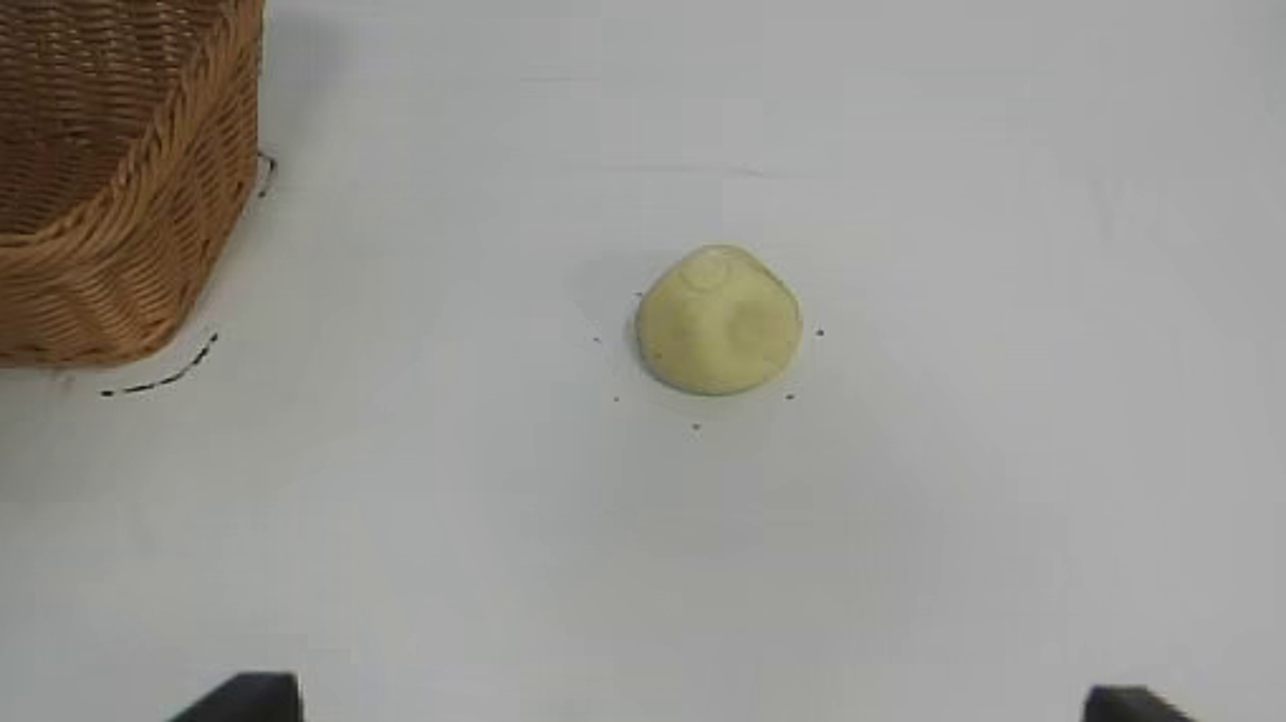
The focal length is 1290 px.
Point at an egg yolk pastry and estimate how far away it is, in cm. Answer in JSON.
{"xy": [721, 319], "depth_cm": 46.8}
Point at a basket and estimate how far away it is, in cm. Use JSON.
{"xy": [51, 147], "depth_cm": 58.7}
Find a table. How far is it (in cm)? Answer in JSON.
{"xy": [1011, 233], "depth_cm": 54.6}
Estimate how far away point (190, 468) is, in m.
0.466
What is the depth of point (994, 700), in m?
0.399
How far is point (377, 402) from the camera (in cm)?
48.6
